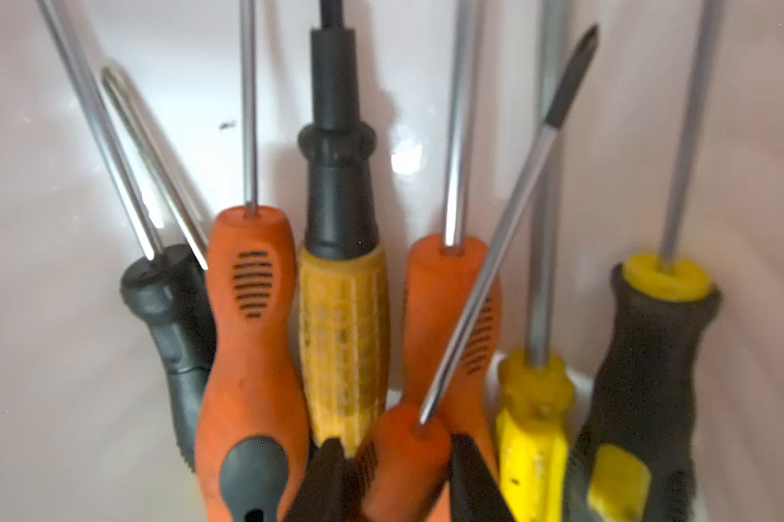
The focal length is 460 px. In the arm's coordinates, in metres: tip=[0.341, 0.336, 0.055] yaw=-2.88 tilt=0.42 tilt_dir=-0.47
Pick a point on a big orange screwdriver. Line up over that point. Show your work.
Big orange screwdriver: at (403, 459)
Spot straight below the gripper: (410, 460)
Error right in the picture ~ 0.000 m
Error up in the picture ~ 0.002 m
Picture right, in the arm's axes = (cos(yaw), sin(yaw)) = (cos(-2.88), sin(-2.88)) = (-0.966, -0.259)
Picture up, in the arm's axes = (-sin(yaw), cos(yaw)) = (0.259, -0.966)
Move = error right * picture right + error up * picture up = 0.000 * (-0.966, -0.259) + 0.002 * (0.259, -0.966) = (0.001, -0.002) m
Goal = tip + move = (0.341, 0.336) + (0.001, -0.002) = (0.342, 0.334) m
Distance to move = sqrt(0.001**2 + (-0.002)**2) = 0.002 m
Already lined up (within 0.02 m)? 0.002 < 0.02, so yes
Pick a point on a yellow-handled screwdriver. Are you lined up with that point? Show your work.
Yellow-handled screwdriver: at (528, 456)
Spot straight below the gripper: (410, 460)
Error right in the picture ~ 0.023 m
Error up in the picture ~ -0.007 m
Picture right, in the arm's axes = (cos(yaw), sin(yaw)) = (cos(-2.88), sin(-2.88)) = (-0.966, -0.259)
Picture up, in the arm's axes = (-sin(yaw), cos(yaw)) = (0.259, -0.966)
Move = error right * picture right + error up * picture up = 0.023 * (-0.966, -0.259) + (-0.007) * (0.259, -0.966) = (-0.024, 0.001) m
Goal = tip + move = (0.341, 0.336) + (-0.024, 0.001) = (0.317, 0.337) m
Distance to move = sqrt((-0.024)**2 + 0.001**2) = 0.024 m
Lined up (within 0.02 m)? 0.024 >= 0.02, so no
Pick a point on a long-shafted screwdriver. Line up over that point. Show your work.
Long-shafted screwdriver: at (628, 490)
Spot straight below the gripper: (410, 460)
Error right in the picture ~ 0.044 m
Error up in the picture ~ -0.006 m
Picture right, in the arm's axes = (cos(yaw), sin(yaw)) = (cos(-2.88), sin(-2.88)) = (-0.966, -0.259)
Picture up, in the arm's axes = (-sin(yaw), cos(yaw)) = (0.259, -0.966)
Move = error right * picture right + error up * picture up = 0.044 * (-0.966, -0.259) + (-0.006) * (0.259, -0.966) = (-0.044, -0.006) m
Goal = tip + move = (0.341, 0.336) + (-0.044, -0.006) = (0.297, 0.330) m
Distance to move = sqrt((-0.044)**2 + (-0.006)**2) = 0.044 m
Already lined up (within 0.02 m)? 0.044 >= 0.02, so no
